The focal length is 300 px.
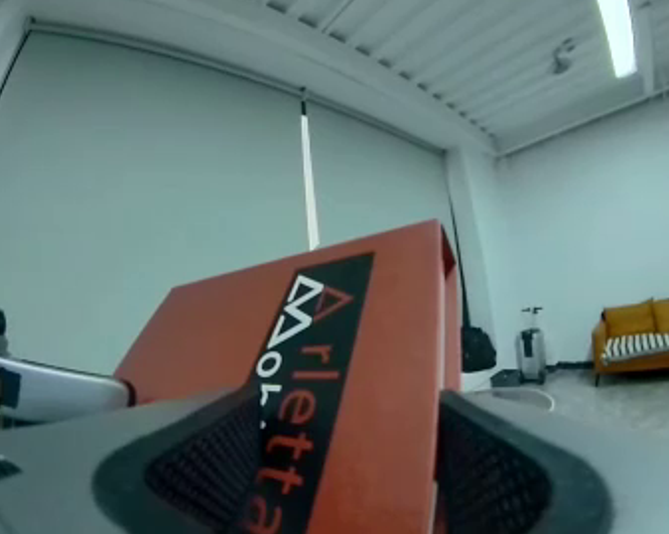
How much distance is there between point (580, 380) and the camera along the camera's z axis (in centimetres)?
234.9

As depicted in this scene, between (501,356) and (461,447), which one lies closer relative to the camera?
(461,447)

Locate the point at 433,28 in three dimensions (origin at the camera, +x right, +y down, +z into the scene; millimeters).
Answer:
(686, -1672, 1668)

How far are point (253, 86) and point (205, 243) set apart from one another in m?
1.058

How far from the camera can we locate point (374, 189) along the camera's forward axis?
85.08 inches

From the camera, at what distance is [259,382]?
0.374 ft

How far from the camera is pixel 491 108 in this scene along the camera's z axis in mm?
2614

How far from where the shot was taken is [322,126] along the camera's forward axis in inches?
76.84

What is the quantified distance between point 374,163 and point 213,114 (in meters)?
1.229

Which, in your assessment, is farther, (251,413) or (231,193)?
(231,193)

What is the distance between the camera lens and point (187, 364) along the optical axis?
0.456ft

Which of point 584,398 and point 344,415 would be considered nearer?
point 344,415

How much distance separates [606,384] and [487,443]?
3311mm

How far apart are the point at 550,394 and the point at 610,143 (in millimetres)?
2683

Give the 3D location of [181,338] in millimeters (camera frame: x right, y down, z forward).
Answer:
(-83, 40, 153)

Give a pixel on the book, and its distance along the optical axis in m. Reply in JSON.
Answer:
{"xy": [306, 407], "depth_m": 0.099}

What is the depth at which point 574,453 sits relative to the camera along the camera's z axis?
0.049 meters

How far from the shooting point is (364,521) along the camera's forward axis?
0.067m
